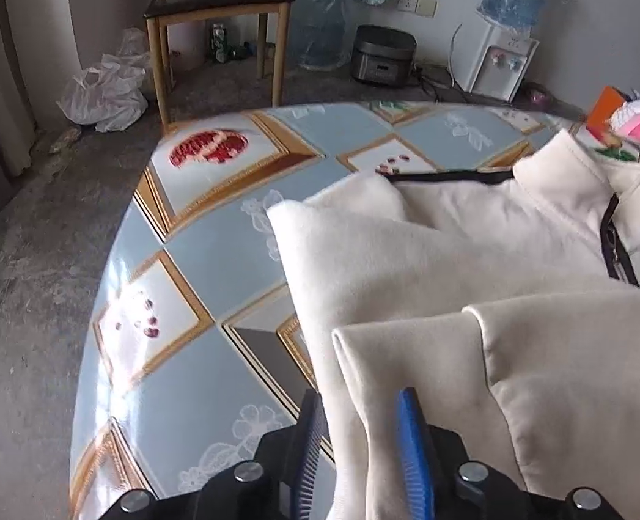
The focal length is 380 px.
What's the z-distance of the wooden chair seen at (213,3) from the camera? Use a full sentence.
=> The depth of the wooden chair seen at (213,3) is 78.0 centimetres.
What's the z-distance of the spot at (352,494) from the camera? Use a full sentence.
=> The depth of the spot at (352,494) is 12.1 centimetres.
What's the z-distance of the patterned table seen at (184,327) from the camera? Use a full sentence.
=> The depth of the patterned table seen at (184,327) is 18.4 centimetres.
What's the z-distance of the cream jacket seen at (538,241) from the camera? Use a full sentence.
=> The depth of the cream jacket seen at (538,241) is 23.4 centimetres.
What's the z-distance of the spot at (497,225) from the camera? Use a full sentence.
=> The depth of the spot at (497,225) is 24.0 centimetres.
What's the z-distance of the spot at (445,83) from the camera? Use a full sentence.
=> The depth of the spot at (445,83) is 147.5 centimetres.
